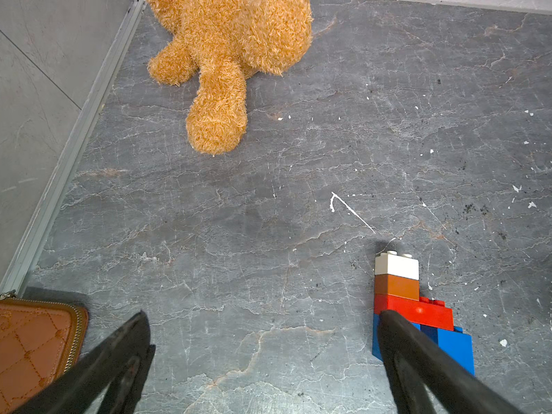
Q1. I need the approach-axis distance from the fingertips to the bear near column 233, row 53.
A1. About 0.273m.

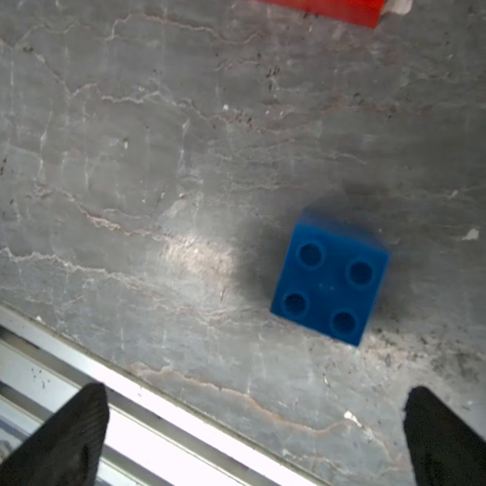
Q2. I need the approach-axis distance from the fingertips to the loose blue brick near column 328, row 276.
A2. About 0.028m.

